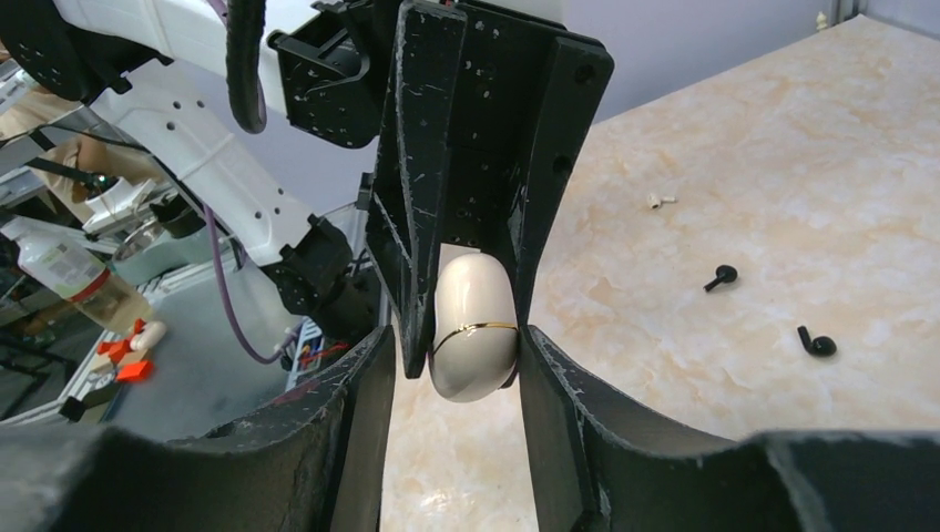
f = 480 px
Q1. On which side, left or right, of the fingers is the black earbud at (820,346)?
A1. right

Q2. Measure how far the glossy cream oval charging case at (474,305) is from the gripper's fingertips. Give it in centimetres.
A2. 1.4 centimetres

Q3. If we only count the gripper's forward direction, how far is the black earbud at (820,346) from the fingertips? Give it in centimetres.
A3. 10.3 centimetres

